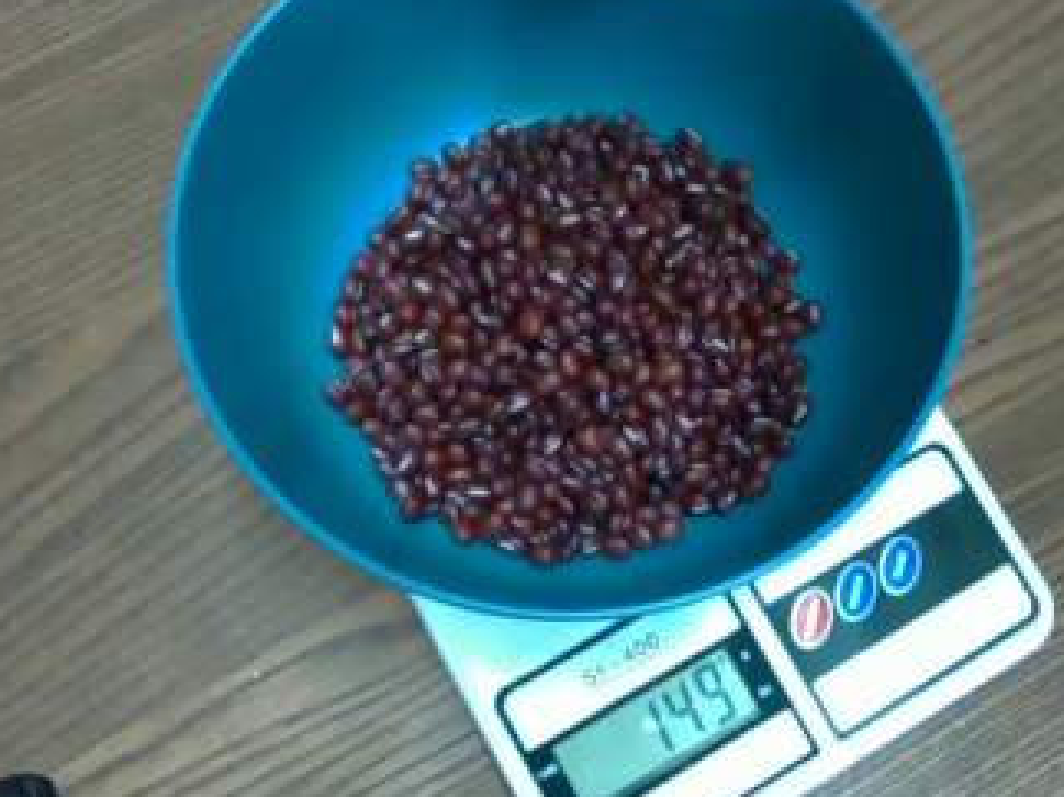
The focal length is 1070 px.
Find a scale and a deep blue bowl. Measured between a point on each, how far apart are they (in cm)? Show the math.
Scale: at (667, 719), depth ≈ 28.0 cm
Deep blue bowl: at (469, 27), depth ≈ 27.3 cm
Difference across the image ≈ 18.5 cm
Depth difference = 28.0 - 27.3 = 0.7 cm
Total distance = √(difference across the image² + depth difference²) = √(18.5² + 0.7²) = 18.5 cm
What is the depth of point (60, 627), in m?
0.30
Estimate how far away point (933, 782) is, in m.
0.29
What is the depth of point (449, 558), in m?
0.26
